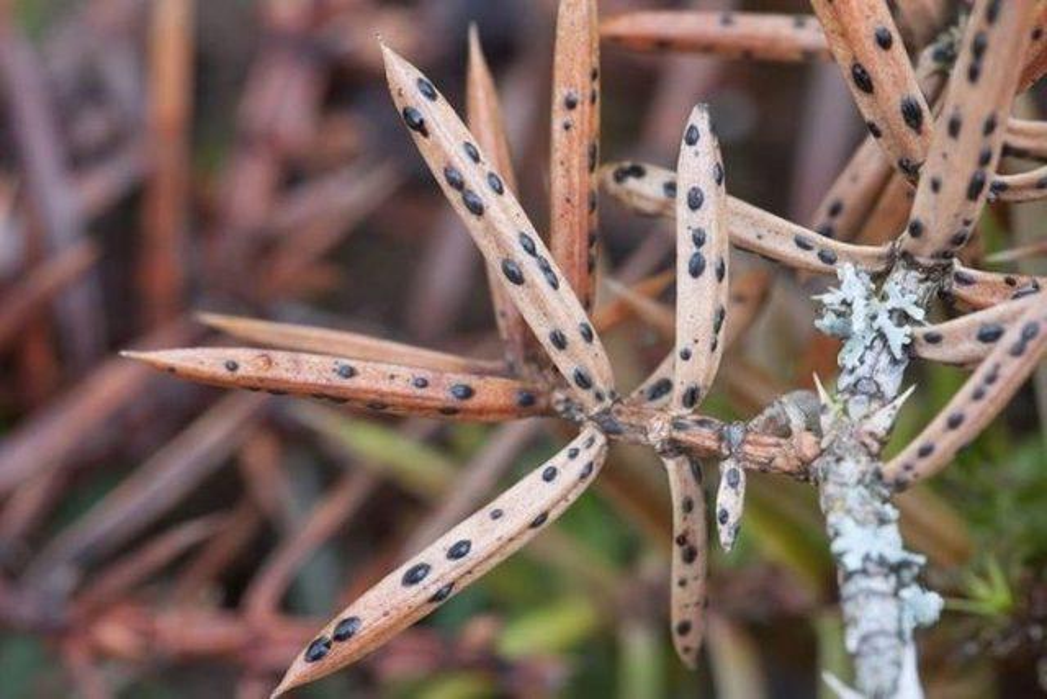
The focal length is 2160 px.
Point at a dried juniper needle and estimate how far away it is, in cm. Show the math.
Pixel: (354, 383)
Edges: (125, 354), (547, 406)
Size in pixels = √((547 - 125)² + (406 - 354)²) = 425 px
True size ≈ 1.1 cm
Depth = focal length × true size / size in pixels = 2160 × 1.1 / 425 = 5.6 cm
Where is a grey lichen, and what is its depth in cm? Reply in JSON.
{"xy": [872, 333], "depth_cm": 5.3}
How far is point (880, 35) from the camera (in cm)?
5.4
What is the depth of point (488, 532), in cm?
5.5
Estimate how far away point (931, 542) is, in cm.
7.2
